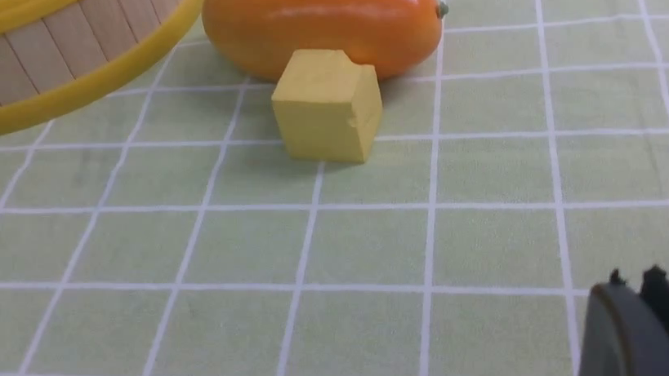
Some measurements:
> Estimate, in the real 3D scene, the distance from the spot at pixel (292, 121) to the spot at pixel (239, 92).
roughly 6.7 centimeters
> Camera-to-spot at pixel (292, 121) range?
roughly 30.5 centimeters
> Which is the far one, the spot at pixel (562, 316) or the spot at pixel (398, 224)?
the spot at pixel (398, 224)
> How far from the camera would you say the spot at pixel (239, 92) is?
roughly 36.2 centimeters
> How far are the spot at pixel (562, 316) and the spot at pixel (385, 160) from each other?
roughly 10.0 centimeters
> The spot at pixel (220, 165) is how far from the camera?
roughly 32.9 centimeters
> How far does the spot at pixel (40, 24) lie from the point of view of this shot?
roughly 34.2 centimeters
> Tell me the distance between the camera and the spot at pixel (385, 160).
roughly 31.4 centimeters
